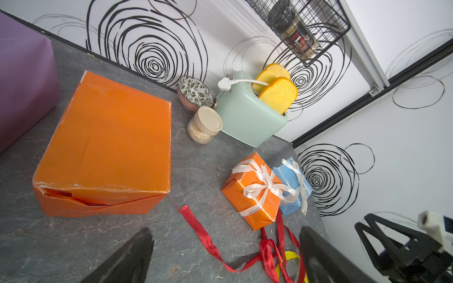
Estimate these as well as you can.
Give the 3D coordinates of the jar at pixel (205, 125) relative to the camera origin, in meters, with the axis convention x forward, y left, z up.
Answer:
0.404, 0.050, 0.042
